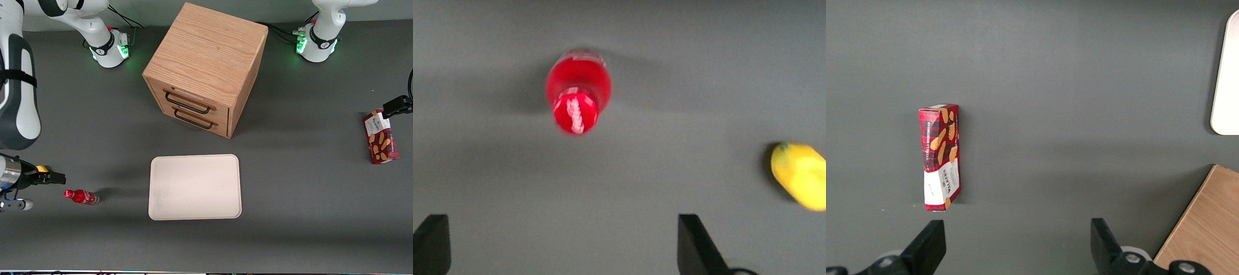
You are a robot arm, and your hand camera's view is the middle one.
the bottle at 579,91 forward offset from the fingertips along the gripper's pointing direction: 0.08 m
